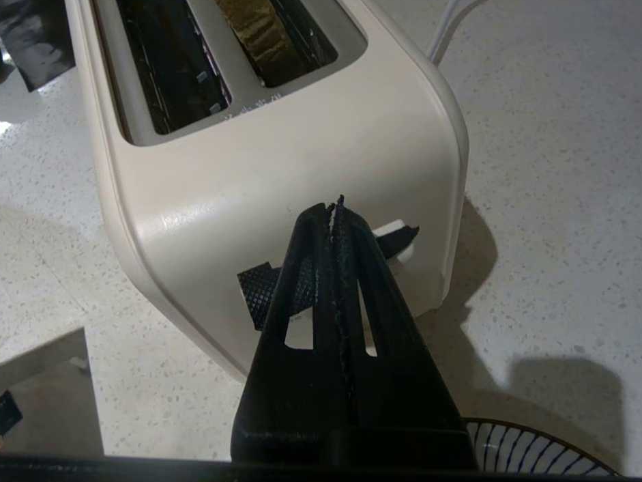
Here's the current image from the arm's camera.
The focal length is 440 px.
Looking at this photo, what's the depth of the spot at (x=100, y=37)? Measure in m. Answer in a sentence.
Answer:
As far as I can tell, the spot at (x=100, y=37) is 0.188 m from the camera.
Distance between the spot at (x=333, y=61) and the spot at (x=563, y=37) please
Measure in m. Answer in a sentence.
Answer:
Between the spot at (x=333, y=61) and the spot at (x=563, y=37), the distance is 0.297 m.
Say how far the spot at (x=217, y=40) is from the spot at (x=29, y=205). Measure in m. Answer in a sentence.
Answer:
Between the spot at (x=217, y=40) and the spot at (x=29, y=205), the distance is 0.284 m.
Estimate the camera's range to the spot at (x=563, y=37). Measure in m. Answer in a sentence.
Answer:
In this image, the depth of the spot at (x=563, y=37) is roughly 0.372 m.
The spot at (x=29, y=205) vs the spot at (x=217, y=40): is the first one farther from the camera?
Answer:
yes
